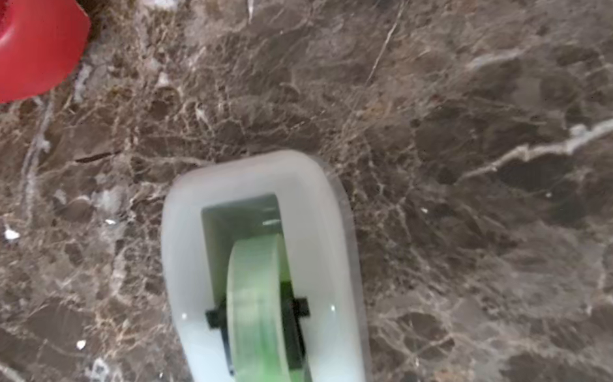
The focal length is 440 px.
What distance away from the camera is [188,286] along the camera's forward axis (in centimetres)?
12.3

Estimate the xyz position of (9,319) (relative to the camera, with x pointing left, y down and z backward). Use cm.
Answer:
(13.5, 5.5, -17.6)

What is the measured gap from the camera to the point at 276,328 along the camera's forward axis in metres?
0.11

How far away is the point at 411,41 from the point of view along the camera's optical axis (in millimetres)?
170

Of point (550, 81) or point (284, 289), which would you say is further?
point (550, 81)

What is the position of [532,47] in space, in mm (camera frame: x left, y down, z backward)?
(-74, -44, -166)

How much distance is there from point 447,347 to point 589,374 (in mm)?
43

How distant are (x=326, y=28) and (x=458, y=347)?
118mm

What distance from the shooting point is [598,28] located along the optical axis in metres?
0.17

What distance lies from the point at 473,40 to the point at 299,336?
114 millimetres

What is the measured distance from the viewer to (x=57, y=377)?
0.17m

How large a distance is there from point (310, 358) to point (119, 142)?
114mm

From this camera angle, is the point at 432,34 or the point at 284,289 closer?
the point at 284,289

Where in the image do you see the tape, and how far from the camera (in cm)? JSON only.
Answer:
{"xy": [269, 320], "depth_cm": 11.0}

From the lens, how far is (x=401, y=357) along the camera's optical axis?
0.16 m

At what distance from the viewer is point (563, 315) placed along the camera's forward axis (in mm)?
161

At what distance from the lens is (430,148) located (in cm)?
16.7
